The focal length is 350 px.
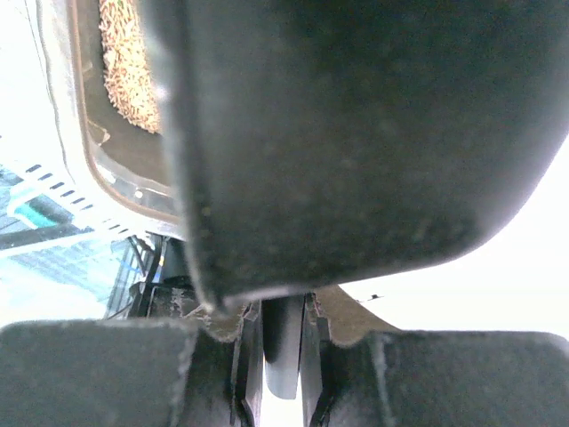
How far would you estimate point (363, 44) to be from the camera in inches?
1.63

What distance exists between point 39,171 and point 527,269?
0.582 meters

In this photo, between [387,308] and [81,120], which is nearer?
[81,120]

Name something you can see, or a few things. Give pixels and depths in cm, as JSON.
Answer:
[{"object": "scoop", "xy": [356, 133], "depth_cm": 4.8}]

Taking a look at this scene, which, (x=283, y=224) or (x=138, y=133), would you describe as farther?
(x=138, y=133)

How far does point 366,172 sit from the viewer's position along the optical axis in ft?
0.172

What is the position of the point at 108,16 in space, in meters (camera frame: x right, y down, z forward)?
(-0.107, -0.118, 0.205)

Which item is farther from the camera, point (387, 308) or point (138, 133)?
point (387, 308)

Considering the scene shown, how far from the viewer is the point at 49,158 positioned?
0.931 feet

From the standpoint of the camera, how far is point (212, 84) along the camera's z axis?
0.043 meters

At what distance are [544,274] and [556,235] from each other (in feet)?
0.332

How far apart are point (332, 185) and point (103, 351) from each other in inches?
1.44

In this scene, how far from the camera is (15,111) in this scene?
0.829ft

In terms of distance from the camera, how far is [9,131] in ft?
0.863

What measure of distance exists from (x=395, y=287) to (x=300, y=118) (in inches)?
19.54

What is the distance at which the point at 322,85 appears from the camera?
44 millimetres

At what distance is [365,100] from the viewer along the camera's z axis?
0.046m

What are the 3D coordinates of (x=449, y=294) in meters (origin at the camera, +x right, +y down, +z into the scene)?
(0.243, 0.121, 0.517)
